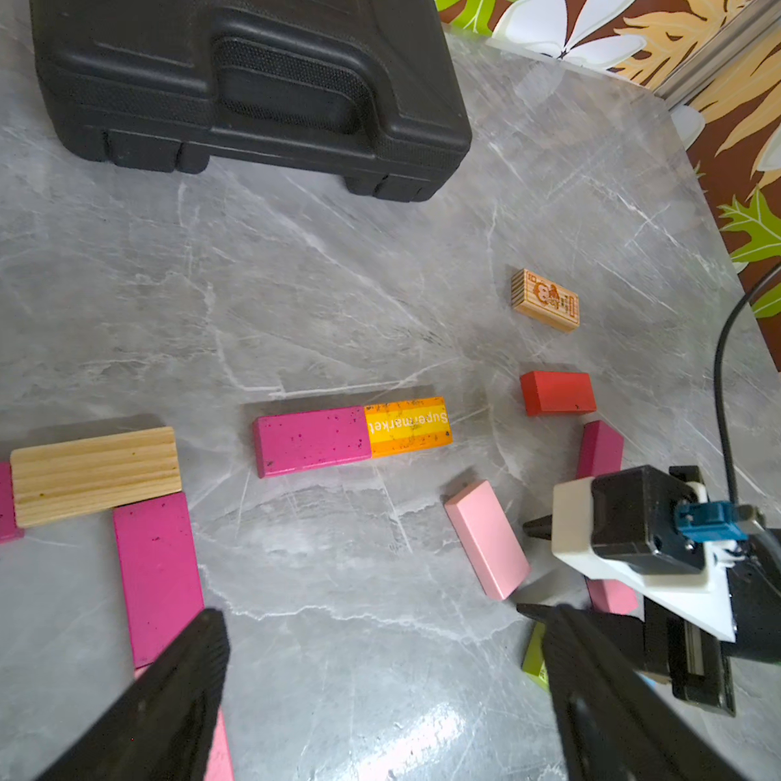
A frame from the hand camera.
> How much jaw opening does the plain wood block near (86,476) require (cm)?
Around 2.9 cm, I'd say.
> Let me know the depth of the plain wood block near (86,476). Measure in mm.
183 mm from the camera.
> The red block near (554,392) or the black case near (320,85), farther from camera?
The red block is further.
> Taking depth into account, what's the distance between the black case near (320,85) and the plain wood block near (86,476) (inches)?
They're about 9.1 in apart.
